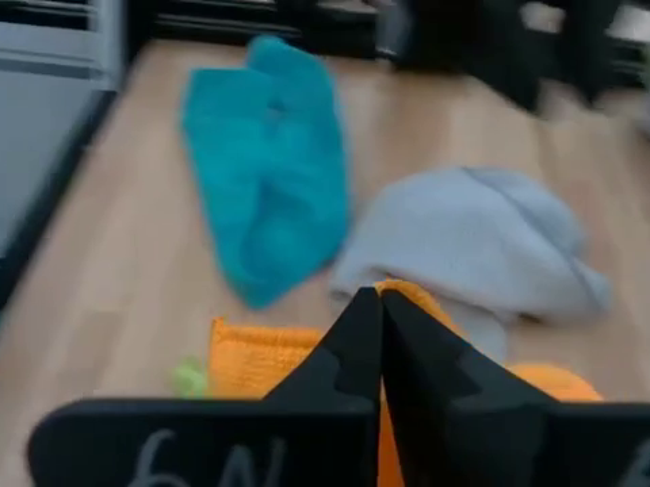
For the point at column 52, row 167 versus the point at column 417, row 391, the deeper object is the point at column 52, row 167.
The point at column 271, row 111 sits 475 mm from the camera.
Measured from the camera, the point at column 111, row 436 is 35 mm away.
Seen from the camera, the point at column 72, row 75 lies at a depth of 510 mm.
